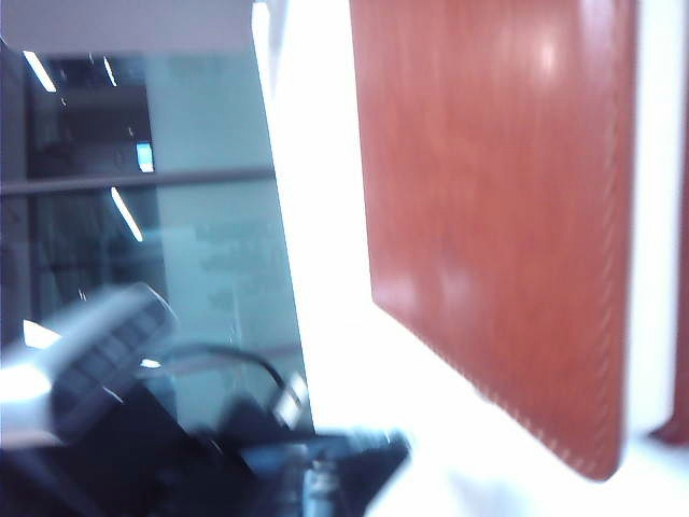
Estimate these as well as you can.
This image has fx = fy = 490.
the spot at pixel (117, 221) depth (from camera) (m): 2.922
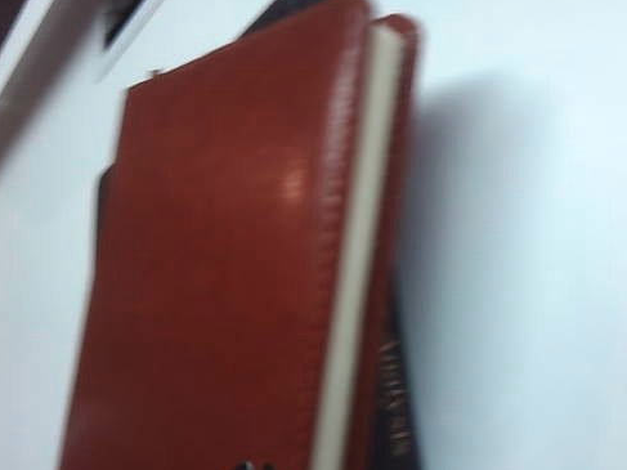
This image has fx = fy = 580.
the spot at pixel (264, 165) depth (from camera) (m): 0.150
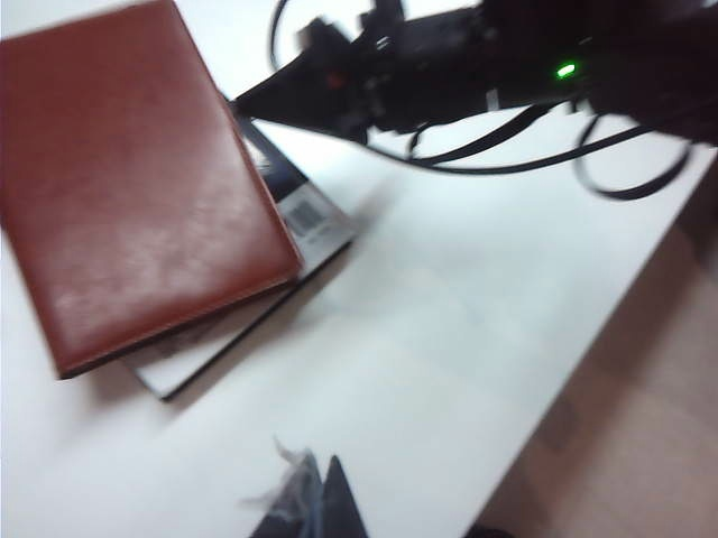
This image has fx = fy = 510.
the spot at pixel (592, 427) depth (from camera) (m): 1.229
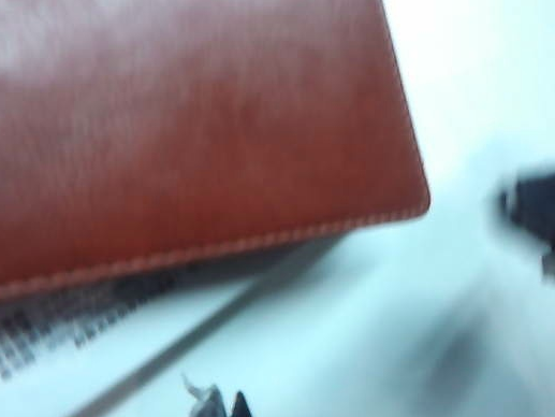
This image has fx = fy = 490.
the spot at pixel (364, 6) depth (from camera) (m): 0.157
